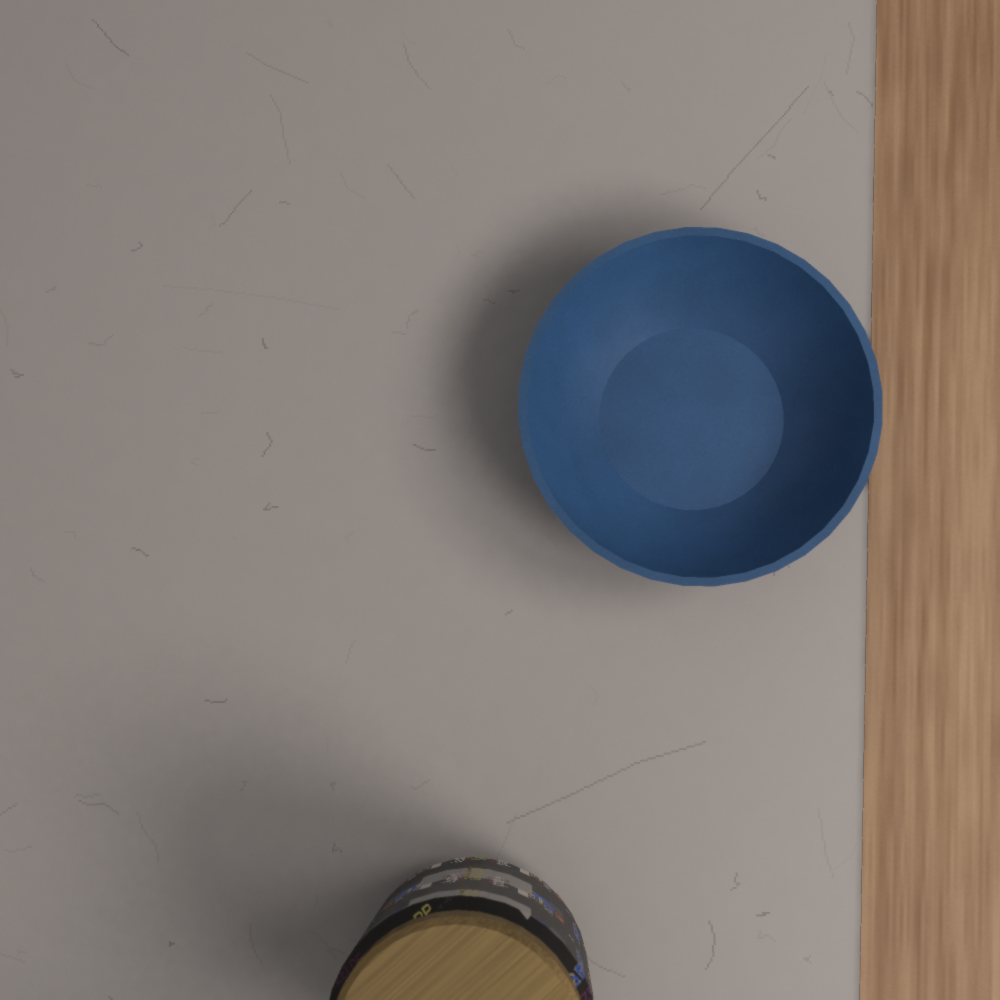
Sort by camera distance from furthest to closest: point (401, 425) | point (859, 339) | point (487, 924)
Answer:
point (401, 425) > point (859, 339) > point (487, 924)

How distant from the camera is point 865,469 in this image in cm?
53.5

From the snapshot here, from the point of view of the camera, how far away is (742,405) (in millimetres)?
569

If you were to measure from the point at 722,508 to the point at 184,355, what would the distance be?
20.4cm

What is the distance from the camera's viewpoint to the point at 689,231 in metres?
0.545

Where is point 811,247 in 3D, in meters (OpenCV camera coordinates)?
(0.114, -0.093, 0.579)

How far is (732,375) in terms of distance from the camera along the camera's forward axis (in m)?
0.570

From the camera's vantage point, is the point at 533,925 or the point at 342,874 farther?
the point at 342,874

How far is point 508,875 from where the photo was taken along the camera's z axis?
20.43 inches

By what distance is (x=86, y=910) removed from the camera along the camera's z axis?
56.0cm

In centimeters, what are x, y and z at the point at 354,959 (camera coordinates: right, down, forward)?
(-4.2, 13.3, 45.7)

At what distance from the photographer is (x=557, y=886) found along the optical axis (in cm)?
55.7

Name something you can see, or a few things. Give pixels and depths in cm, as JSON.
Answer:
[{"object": "bowl", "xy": [700, 406], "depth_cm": 56.9}]

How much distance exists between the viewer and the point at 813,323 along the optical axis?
0.554 meters

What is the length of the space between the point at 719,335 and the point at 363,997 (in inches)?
10.48

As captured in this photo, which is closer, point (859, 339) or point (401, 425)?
point (859, 339)

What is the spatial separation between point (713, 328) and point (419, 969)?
0.255 meters

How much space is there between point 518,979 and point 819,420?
22.9 centimetres
